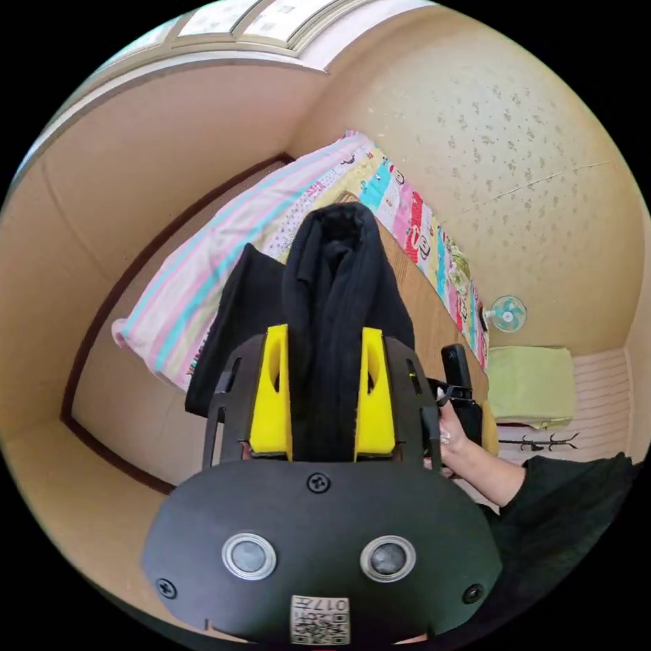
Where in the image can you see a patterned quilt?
(222, 264)

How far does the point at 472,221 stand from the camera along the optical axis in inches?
45.19

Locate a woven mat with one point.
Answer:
(424,305)

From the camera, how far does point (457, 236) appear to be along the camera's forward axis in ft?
4.30

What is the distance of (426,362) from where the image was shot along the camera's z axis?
2.605 ft

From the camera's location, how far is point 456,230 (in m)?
1.27

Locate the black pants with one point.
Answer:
(334,284)

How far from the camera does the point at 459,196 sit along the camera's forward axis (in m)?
1.04

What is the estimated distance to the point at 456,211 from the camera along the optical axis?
3.761 feet

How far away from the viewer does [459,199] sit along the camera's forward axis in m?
1.06
